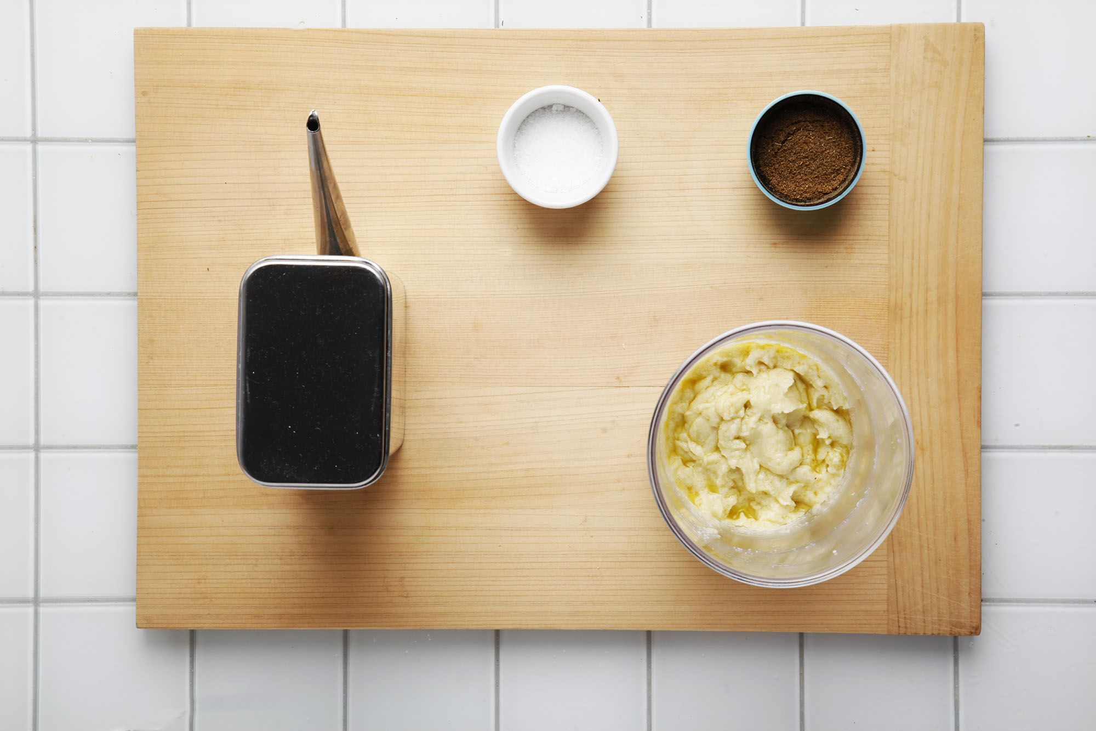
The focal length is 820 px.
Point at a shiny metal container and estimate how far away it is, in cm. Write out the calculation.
Position in the image: (321, 355)
Opposite edges: (314, 486), (318, 118)
Size in the image = √((318 − 314)² + (486 − 118)²) = 368 px
Real size ≈ 20.6 cm
Distance from the camera = focal length × real size ÷ size in the image = 820 × 20.6 ÷ 368 = 45.9 cm
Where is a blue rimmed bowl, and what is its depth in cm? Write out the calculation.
Position in the image: (825, 102)
Opposite edges: (799, 210), (814, 91)
Size in the image = √((814 − 799)² + (210 − 91)²) = 120 px
Real size ≈ 7.4 cm
Distance from the camera = focal length × real size ÷ size in the image = 820 × 7.4 ÷ 120 = 50.6 cm
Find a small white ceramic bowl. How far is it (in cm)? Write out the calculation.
Position in the image: (544, 101)
Opposite edges: (555, 86), (558, 208)
Size in the image = √((558 − 555)² + (208 − 86)²) = 122 px
Real size ≈ 7.6 cm
Distance from the camera = focal length × real size ÷ size in the image = 820 × 7.6 ÷ 122 = 51.1 cm
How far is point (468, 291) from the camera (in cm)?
53.6
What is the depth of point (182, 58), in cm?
53.5
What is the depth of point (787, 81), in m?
0.528
